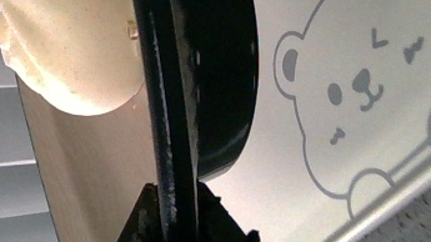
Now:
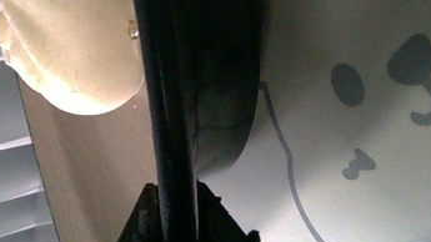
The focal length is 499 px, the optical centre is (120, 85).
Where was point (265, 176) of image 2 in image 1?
[290, 151]
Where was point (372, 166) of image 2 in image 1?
[344, 135]
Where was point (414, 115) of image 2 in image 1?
[361, 107]
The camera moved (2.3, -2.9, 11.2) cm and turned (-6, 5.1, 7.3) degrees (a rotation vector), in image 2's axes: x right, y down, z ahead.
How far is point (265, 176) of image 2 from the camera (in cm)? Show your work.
Same point in image 1: (290, 151)
Lens distortion: small
Corrected for the turn = (290, 151) rotated by (6, -5.1, -7.3) degrees = (244, 79)
Shift in y = 79 - 176 = -97 px
Pixels from centre = 79 - 85 = -6 px
Depth = (focal length * move down - pixels from centre * move ahead) / shift = (499 * (-2.9) - (-6) * 11.2) / (-97) = (-1447.1 - (-67.2)) / (-97) = -1379.9 / (-97) = 14.2 cm
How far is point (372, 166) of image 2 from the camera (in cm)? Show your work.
Same point in image 1: (344, 135)
Lens distortion: small
Corrected for the turn = (344, 135) rotated by (6, -5.1, -7.3) degrees = (293, 57)
Shift in y = 57 - 166 = -109 px
Pixels from centre = 57 - 85 = -28 px
Depth = (focal length * move down - pixels from centre * move ahead) / shift = (499 * (-2.9) - (-28) * 11.2) / (-109) = (-1447.1 - (-313.6)) / (-109) = -1133.5 / (-109) = 10.4 cm
